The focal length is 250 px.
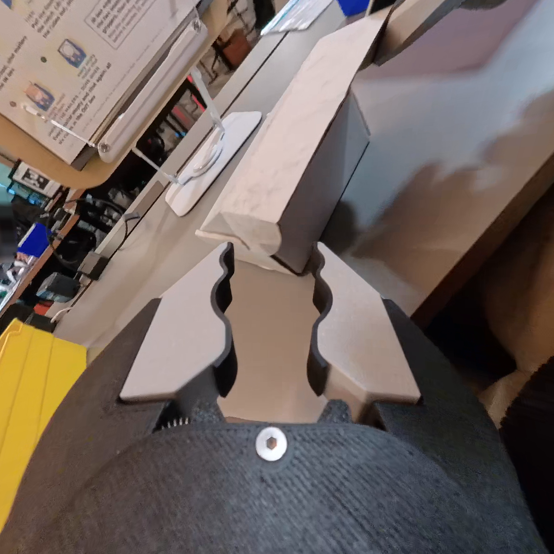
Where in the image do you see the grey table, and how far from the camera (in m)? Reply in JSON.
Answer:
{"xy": [432, 104], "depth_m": 0.213}

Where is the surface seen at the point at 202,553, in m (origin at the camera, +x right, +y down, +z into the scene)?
(-0.011, 0.041, 0.039)

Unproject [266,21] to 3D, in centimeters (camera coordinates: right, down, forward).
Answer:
(-15.4, -377.0, 366.1)

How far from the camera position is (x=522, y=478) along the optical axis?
0.391 ft

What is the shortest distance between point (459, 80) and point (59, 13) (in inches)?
17.04

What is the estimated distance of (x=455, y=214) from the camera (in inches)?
6.39

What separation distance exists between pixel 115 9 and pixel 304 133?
0.34m

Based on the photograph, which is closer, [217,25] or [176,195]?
[217,25]

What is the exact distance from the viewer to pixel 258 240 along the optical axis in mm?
166

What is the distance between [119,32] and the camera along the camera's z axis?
30.0 centimetres

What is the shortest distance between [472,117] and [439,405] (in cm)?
21.9

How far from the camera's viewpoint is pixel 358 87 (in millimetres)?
291

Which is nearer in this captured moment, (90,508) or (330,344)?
(90,508)

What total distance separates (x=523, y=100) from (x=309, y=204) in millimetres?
155

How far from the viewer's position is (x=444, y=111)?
202 mm

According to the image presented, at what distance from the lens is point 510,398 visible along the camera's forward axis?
174 mm

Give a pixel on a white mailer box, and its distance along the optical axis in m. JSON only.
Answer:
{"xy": [287, 151], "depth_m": 0.170}

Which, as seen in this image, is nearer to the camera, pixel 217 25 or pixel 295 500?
pixel 295 500

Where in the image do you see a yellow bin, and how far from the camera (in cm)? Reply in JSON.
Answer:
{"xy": [15, 427], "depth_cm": 25.5}

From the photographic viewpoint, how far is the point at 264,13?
3605 mm
